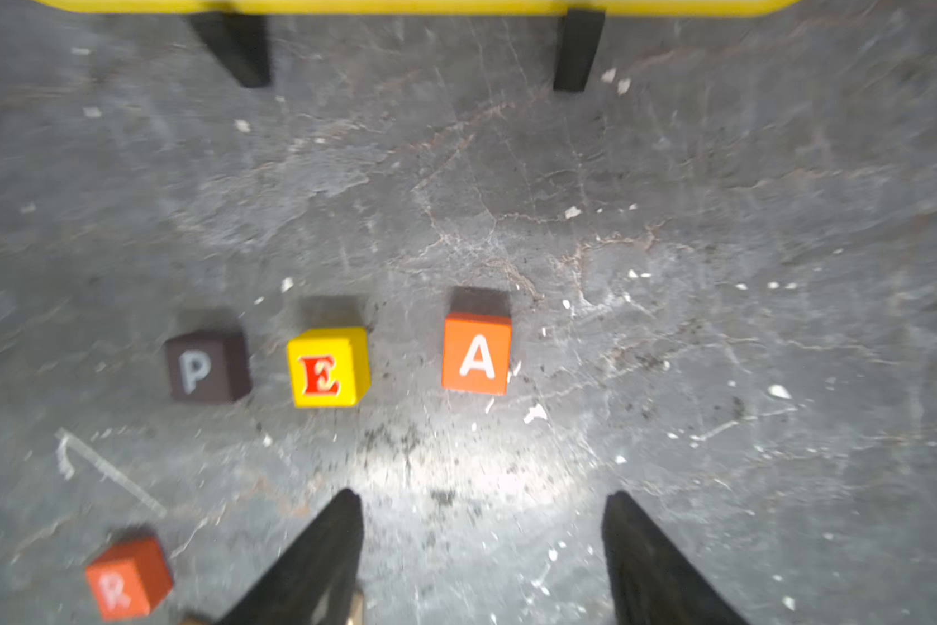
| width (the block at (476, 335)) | 29mm |
